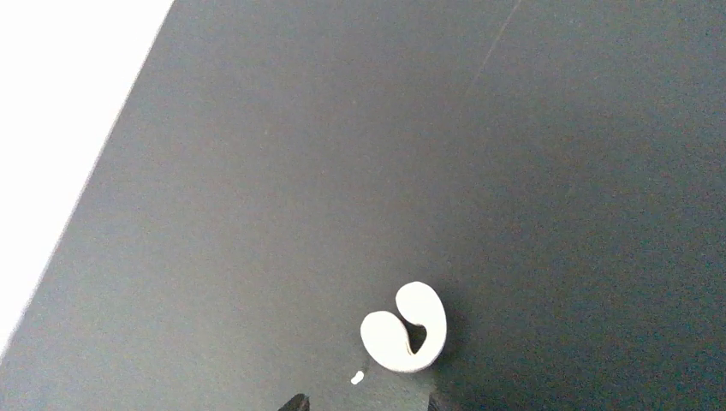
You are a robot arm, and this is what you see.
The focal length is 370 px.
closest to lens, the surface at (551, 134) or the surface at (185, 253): the surface at (551, 134)
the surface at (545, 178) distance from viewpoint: 111 millimetres
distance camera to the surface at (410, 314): 120 millimetres
